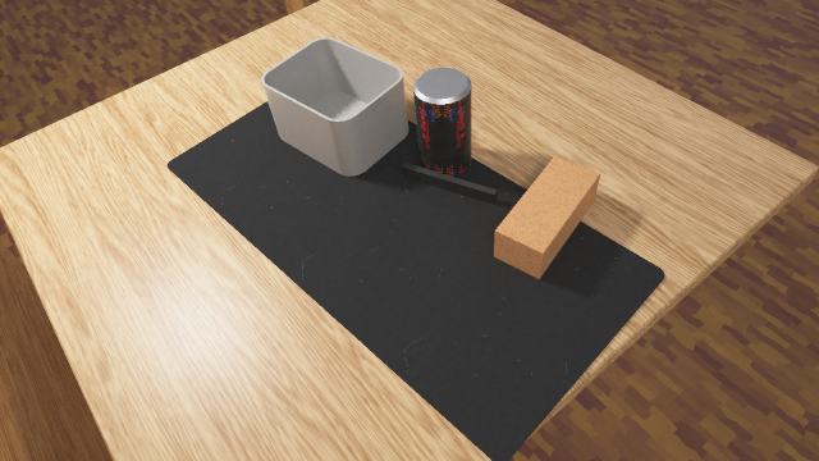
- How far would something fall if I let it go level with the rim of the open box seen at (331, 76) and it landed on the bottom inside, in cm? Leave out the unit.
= 8.7
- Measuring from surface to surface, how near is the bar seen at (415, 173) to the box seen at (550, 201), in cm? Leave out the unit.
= 4.0
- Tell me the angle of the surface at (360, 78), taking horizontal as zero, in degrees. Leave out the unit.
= 90
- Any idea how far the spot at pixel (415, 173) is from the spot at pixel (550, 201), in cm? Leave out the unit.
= 17.7
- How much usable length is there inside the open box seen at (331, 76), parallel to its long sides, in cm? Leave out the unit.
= 15.2
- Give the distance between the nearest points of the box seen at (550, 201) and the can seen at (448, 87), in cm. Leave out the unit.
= 9.8
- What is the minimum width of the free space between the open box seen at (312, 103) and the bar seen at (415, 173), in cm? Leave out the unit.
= 4.4
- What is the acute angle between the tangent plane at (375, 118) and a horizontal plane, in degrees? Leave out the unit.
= 90
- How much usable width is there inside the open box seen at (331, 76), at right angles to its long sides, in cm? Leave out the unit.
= 11.9
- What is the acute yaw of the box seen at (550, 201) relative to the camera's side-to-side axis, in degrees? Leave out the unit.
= 54
